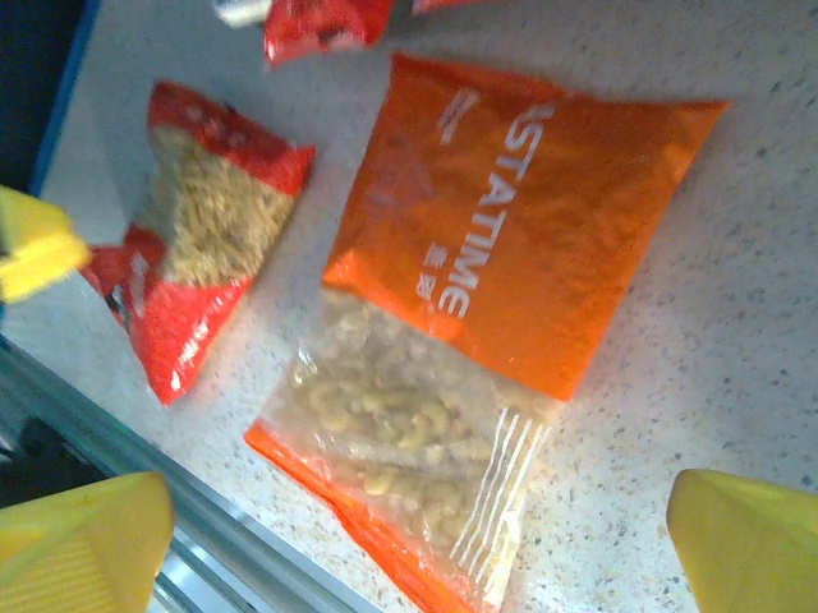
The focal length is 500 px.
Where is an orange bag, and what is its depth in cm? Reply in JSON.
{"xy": [509, 197], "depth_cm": 23.1}
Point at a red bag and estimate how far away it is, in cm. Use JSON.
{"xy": [302, 28], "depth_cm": 27.5}
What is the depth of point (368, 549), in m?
0.273
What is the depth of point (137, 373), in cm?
44.2
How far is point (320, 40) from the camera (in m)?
0.277
